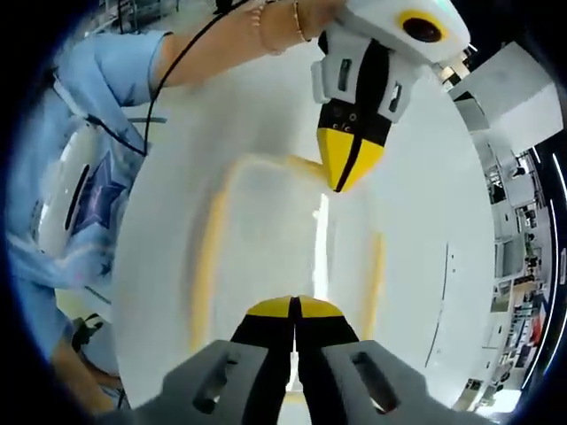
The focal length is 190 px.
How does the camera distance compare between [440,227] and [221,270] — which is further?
[440,227]

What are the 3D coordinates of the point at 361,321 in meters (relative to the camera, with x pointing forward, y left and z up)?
(0.217, -0.093, -0.147)

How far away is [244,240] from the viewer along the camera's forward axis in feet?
0.657

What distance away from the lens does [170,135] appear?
0.199m

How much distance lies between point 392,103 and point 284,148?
159 mm

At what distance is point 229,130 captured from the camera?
0.225 metres

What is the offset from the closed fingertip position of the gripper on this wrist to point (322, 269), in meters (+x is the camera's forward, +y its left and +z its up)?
(0.091, -0.023, -0.010)

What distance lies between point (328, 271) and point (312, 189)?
10.6 centimetres

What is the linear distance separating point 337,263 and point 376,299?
88 mm

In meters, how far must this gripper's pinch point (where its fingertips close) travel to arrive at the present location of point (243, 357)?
0.083

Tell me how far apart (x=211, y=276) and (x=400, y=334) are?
11.92 inches

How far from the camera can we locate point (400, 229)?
0.891ft

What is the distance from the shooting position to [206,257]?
18.4cm

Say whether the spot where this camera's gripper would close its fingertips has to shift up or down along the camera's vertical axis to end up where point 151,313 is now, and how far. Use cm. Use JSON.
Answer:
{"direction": "down", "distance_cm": 5.8}

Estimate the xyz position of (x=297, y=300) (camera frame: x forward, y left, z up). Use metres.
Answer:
(0.104, -0.002, -0.051)

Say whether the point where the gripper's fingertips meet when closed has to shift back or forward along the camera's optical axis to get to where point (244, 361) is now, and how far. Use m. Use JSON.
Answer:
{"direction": "back", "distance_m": 0.080}

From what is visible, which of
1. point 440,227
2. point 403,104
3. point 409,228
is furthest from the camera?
point 440,227

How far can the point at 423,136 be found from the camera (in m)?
0.380

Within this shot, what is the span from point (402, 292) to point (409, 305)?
3.5 cm

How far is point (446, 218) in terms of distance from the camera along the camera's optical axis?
0.332 metres

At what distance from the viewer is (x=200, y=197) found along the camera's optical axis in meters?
0.196

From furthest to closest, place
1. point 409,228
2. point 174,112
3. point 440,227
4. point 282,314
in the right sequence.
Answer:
point 440,227 > point 409,228 > point 174,112 > point 282,314

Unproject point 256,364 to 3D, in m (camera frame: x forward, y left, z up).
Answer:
(0.047, 0.013, -0.050)

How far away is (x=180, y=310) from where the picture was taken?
0.159m

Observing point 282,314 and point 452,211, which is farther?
point 452,211

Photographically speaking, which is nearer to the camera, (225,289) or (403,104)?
(403,104)

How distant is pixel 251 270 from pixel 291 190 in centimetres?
10.6
